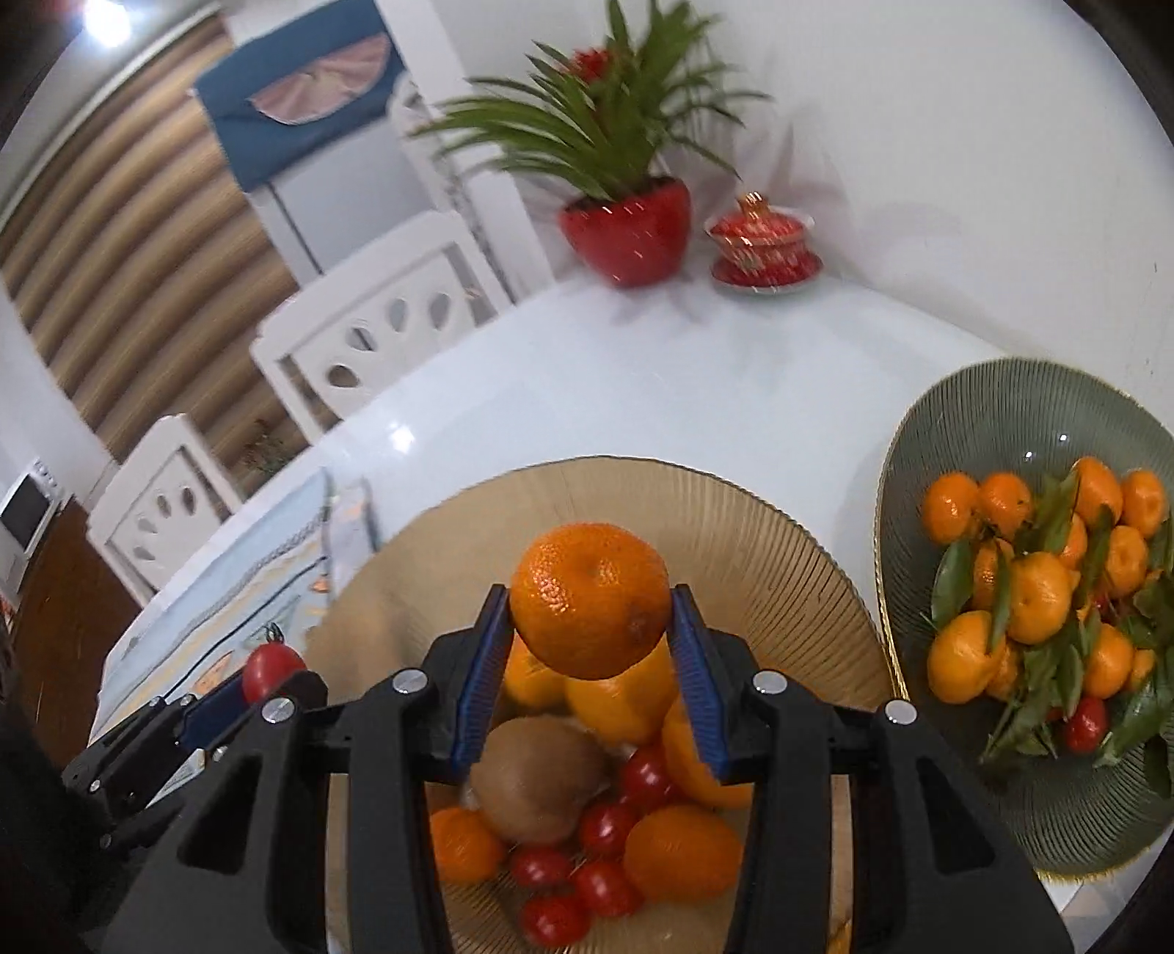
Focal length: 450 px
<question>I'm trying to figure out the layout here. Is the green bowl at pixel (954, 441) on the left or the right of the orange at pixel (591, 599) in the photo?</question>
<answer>right</answer>
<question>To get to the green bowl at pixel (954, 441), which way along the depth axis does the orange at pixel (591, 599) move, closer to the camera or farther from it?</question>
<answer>farther</answer>
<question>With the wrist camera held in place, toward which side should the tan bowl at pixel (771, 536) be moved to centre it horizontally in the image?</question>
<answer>left</answer>
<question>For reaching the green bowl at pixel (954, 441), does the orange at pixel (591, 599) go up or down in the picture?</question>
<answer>up</answer>
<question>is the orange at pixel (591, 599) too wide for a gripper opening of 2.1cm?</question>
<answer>Yes.</answer>
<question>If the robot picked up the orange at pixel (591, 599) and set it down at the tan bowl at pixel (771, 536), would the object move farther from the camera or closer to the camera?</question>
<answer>farther</answer>
